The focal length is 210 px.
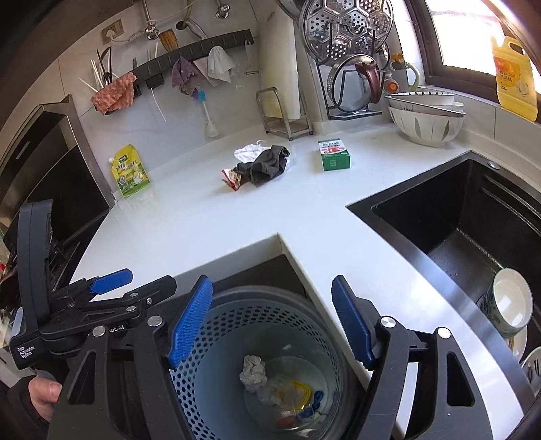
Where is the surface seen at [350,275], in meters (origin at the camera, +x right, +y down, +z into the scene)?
(0.073, 0.041, 0.181)

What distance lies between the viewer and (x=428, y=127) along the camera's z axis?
0.303 metres

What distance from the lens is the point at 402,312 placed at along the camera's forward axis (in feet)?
0.444

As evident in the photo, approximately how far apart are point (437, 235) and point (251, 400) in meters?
0.538

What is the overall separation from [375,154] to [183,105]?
0.634m

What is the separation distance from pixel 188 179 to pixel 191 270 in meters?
0.376

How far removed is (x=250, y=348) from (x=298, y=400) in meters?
0.155

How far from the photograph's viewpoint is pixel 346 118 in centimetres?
46.5

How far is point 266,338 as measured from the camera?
35.5 cm

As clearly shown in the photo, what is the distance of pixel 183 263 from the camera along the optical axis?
0.257 metres

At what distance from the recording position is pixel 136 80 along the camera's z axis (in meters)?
0.433

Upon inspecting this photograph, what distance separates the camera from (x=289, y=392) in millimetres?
325

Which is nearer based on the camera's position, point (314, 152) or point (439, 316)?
point (439, 316)

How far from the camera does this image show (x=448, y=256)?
0.347 meters

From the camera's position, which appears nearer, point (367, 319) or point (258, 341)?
point (367, 319)

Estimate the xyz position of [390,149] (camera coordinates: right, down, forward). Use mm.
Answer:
(261, -179, 379)

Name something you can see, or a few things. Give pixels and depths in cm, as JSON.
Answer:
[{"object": "crumpled white tissue", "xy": [252, 369], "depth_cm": 35.5}]
